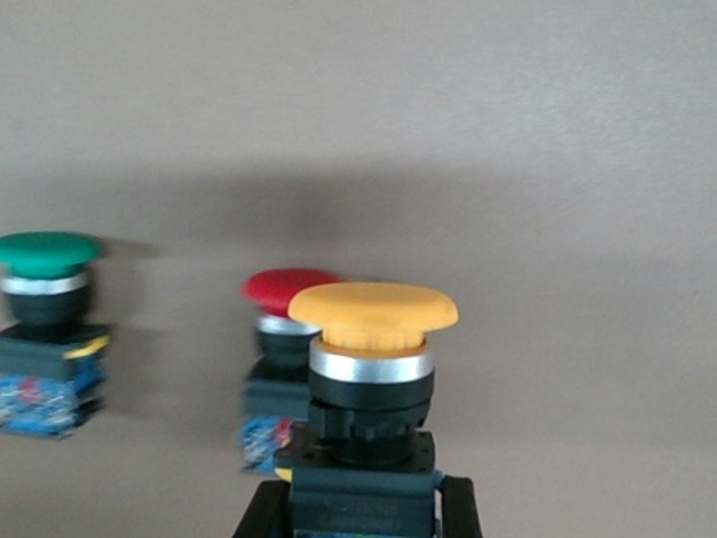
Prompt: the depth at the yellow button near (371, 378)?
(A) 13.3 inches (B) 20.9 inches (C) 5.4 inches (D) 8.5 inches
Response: C

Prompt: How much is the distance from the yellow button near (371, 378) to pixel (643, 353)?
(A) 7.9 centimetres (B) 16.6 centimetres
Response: B

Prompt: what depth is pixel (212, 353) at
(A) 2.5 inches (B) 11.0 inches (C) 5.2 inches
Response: B

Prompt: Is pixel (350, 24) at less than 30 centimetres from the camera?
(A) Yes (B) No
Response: A

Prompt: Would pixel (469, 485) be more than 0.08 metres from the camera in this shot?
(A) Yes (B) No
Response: A

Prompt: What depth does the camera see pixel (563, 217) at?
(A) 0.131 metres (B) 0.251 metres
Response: B

